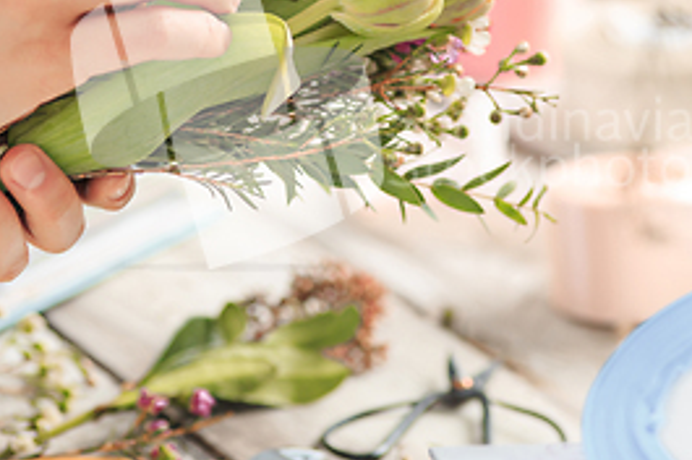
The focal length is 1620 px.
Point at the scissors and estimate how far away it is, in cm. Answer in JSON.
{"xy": [426, 406], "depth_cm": 61.9}
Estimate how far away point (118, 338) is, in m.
0.670
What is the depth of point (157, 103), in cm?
49.6
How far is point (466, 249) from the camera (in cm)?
75.7
